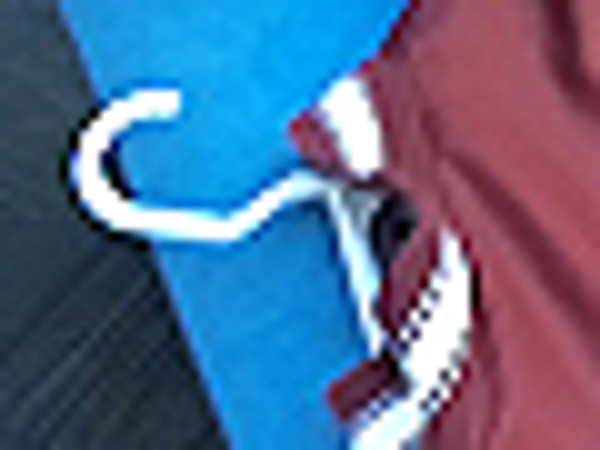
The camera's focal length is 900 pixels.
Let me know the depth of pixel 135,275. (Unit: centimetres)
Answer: I'd estimate 83.7cm.
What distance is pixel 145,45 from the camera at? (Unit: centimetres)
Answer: It's roughly 45.7cm from the lens.
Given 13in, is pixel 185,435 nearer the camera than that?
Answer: Nope.
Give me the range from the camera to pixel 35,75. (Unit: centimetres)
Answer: It's roughly 90.9cm from the lens.
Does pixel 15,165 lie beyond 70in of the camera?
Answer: Nope.
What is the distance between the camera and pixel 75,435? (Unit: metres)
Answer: I'd estimate 0.782m.
